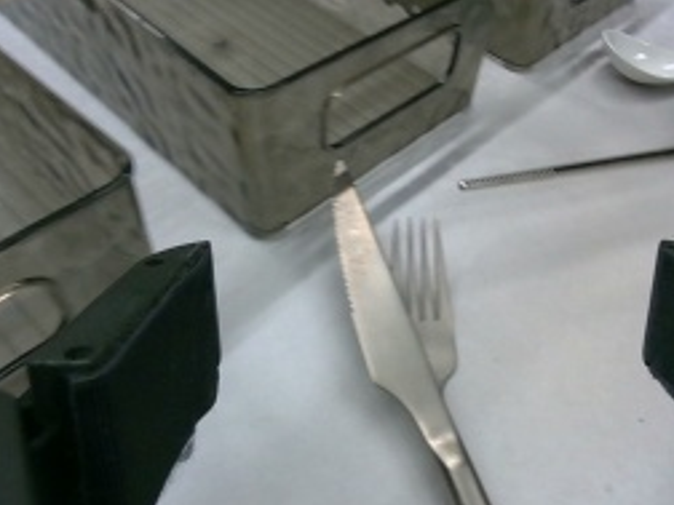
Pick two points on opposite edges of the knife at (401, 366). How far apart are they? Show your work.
Real size ≈ 2.0 cm
Endpoints: (372, 379), (423, 357)
Size in pixels = √((423 - 372)² + (379 - 357)²) = 56 px
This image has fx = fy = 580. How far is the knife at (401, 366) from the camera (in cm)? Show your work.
Depth = focal length · real size / size in pixels = 580 · 2.0 / 56 = 20.7 cm
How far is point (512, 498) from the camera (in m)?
0.187
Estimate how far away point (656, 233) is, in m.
0.269
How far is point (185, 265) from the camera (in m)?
0.088
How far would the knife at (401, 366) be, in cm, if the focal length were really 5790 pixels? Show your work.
Depth = focal length · real size / size in pixels = 5790 · 2.0 / 56 = 206.8 cm
